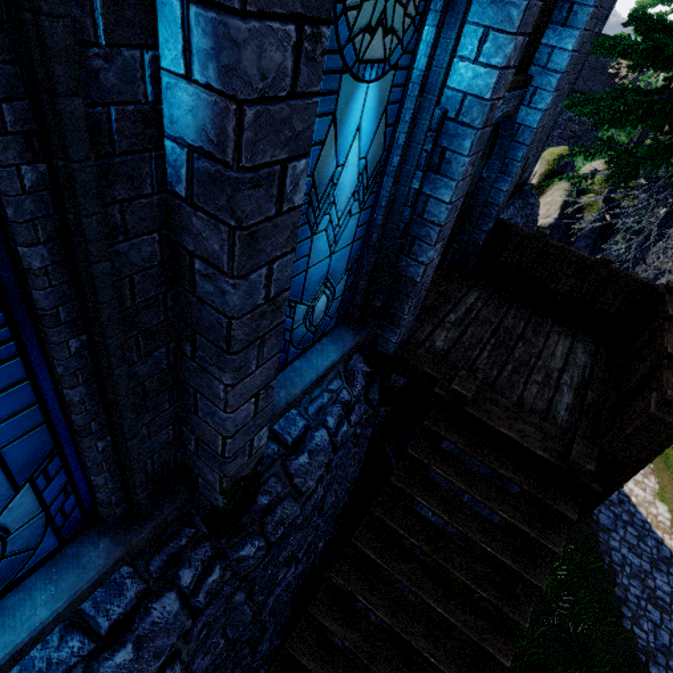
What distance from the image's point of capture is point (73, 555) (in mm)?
2714

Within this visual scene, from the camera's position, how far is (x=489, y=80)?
352cm

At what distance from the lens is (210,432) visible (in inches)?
108

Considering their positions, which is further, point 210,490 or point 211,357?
point 210,490

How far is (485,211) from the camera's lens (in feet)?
23.0

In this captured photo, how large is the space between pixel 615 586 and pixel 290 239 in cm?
1520

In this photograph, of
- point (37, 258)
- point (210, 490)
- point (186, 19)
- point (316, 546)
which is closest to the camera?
point (186, 19)

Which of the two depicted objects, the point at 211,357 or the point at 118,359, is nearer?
the point at 118,359

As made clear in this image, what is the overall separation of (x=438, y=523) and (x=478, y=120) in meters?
10.4

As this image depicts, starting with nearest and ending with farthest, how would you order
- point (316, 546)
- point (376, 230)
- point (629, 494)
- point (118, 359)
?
point (118, 359), point (376, 230), point (316, 546), point (629, 494)

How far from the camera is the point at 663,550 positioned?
13.6 metres

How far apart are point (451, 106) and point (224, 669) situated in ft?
20.5

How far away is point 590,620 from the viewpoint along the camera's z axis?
1148 cm

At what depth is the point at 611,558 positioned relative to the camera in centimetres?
1304

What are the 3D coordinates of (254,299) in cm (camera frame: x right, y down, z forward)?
(-40, -19, 207)

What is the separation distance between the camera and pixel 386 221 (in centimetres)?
417

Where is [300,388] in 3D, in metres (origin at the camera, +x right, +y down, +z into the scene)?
(-0.35, 0.50, 4.17)

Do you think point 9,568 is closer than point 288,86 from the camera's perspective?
No

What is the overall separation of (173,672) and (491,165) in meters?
7.00

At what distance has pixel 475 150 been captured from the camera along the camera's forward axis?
3.98 metres

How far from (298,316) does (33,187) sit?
2522 millimetres

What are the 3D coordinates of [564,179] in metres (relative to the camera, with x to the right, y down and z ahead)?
(4.83, -3.34, 8.89)

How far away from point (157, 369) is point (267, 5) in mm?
1863
